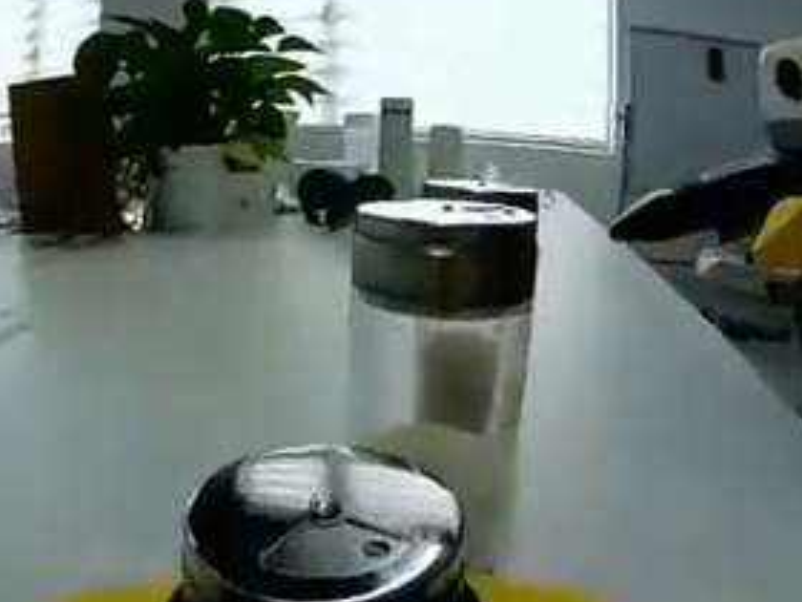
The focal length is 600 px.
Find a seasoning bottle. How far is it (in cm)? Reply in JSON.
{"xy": [445, 270], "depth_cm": 14.8}
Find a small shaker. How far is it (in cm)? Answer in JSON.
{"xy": [319, 557], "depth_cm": 7.7}
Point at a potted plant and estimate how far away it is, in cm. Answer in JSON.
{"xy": [199, 90], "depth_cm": 81.6}
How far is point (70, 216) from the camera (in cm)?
86.1
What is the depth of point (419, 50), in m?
2.215
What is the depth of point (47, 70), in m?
2.792
